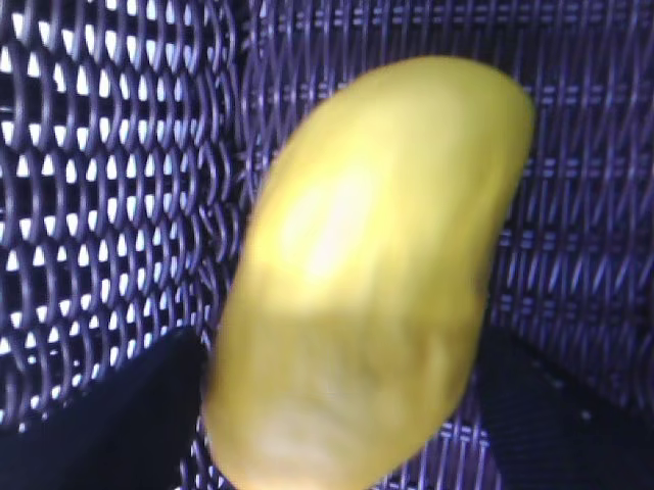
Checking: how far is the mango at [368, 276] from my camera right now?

0.103 m

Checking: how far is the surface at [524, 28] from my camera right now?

0.148 m

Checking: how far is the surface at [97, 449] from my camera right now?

0.072 m

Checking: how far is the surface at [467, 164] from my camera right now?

0.105 m

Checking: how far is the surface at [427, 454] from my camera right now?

0.176 m

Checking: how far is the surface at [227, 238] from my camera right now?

0.181 m

